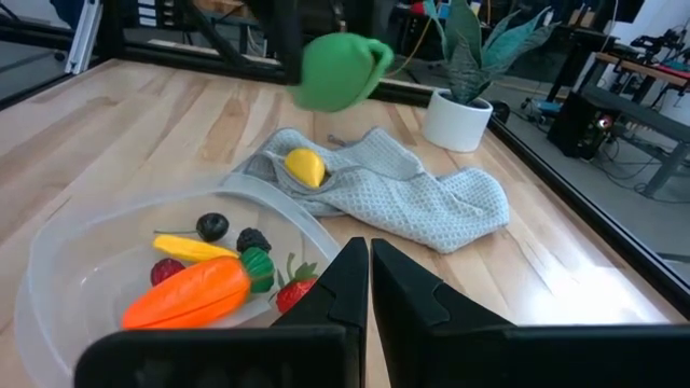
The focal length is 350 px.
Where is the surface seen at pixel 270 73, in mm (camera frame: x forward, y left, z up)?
(688, 143, 233)

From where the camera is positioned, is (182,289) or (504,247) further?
(504,247)

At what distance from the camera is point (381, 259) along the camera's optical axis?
8.8cm

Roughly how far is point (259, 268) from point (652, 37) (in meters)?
4.765

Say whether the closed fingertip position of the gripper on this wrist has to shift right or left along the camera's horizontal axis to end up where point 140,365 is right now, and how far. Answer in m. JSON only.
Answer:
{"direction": "left", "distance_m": 0.031}

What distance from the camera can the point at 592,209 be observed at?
0.450 m

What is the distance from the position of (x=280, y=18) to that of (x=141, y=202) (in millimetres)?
229

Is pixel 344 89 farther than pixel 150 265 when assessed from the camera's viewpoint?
No

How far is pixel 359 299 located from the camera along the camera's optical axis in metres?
0.068

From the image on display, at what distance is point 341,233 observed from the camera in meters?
0.342

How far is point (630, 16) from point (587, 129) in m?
1.368

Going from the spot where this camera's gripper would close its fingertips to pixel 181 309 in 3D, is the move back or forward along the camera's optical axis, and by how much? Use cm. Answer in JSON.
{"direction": "forward", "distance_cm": 7.7}

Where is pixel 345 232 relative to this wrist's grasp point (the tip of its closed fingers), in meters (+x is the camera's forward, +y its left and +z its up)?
(0.236, 0.008, -0.020)

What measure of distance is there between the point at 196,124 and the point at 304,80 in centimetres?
32.6

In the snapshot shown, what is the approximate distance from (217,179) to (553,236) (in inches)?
15.27

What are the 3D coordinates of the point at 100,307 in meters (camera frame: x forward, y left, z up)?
(0.229, 0.159, -0.076)

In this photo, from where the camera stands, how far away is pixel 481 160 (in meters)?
0.561

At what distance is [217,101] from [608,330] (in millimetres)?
593

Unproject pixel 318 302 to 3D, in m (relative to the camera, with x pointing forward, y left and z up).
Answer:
(0.067, 0.005, -0.021)

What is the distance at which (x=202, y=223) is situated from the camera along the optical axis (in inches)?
10.92

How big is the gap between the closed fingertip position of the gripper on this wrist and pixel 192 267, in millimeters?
141

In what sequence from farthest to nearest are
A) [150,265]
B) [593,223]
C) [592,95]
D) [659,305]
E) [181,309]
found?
[592,95], [593,223], [659,305], [150,265], [181,309]

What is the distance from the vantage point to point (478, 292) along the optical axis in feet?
1.011

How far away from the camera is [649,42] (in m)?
3.446

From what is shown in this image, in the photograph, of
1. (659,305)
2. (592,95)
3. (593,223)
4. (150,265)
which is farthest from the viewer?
(592,95)

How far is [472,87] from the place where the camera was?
53.5cm

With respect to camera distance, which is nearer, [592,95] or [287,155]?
[287,155]
